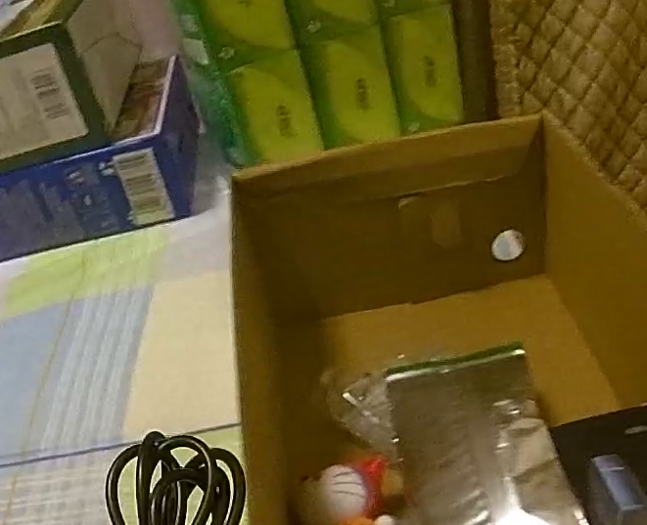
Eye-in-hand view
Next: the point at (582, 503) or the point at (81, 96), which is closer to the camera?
The point at (582, 503).
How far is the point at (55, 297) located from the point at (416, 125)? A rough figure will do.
15 inches.
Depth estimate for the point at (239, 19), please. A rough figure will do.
24 inches.
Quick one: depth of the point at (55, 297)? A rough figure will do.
24 inches.
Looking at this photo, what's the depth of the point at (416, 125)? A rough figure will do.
29 inches.
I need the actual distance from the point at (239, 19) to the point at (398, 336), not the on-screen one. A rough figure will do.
12 inches.
